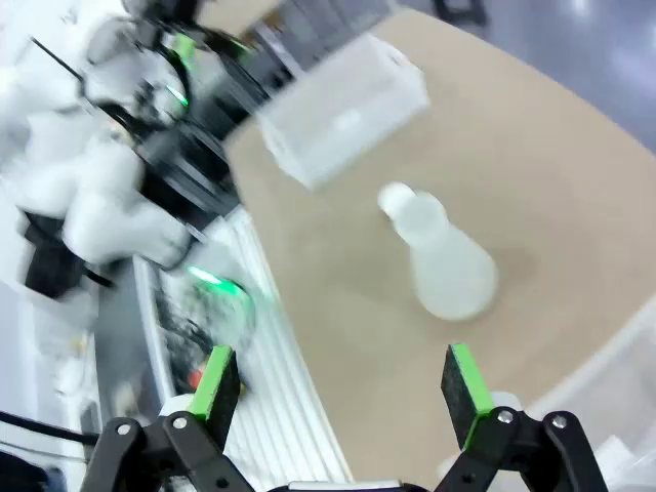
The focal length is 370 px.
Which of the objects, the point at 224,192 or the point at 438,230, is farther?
the point at 224,192

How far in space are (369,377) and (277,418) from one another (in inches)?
11.88

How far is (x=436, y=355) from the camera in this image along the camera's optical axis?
1.412ft

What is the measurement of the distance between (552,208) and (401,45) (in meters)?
0.50

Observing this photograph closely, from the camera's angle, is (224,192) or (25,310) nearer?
(25,310)

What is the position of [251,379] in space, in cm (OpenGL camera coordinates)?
(-16.5, -26.9, -74.0)

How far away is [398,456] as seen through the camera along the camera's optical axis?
0.40 m

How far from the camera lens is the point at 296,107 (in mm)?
735

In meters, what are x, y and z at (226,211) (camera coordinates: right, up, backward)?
(-0.657, 0.257, -2.279)

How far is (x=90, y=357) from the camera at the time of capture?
1.03 meters

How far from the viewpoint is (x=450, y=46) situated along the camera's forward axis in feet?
2.08

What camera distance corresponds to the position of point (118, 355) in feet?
3.10

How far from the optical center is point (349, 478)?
0.55 meters

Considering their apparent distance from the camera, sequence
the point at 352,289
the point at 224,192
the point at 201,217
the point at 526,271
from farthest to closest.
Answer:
the point at 201,217
the point at 224,192
the point at 352,289
the point at 526,271

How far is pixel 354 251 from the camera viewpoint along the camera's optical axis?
22.06 inches

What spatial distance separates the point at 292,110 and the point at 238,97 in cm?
114.6

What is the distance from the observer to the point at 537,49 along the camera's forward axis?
1.61 metres

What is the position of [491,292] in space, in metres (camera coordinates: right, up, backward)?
(0.195, -0.049, -0.417)

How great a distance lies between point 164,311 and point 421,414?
78.9 centimetres

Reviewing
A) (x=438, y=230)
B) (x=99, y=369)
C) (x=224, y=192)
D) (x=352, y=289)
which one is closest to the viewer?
(x=438, y=230)

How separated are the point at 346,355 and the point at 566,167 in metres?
0.40

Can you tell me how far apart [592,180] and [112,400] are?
1207mm

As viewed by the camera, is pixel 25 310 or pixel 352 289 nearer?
pixel 352 289
